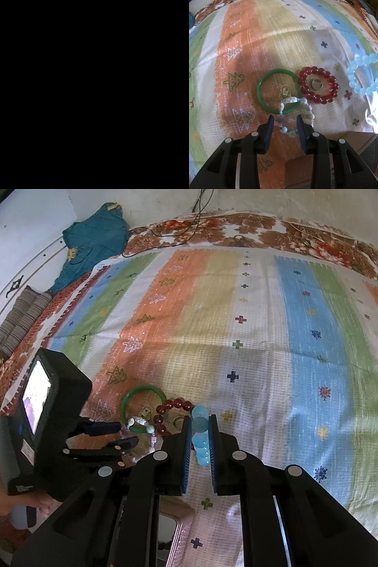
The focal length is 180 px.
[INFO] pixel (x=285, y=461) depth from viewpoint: 18 cm.
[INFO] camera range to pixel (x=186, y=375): 27 cm.
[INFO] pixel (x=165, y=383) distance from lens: 27 cm.
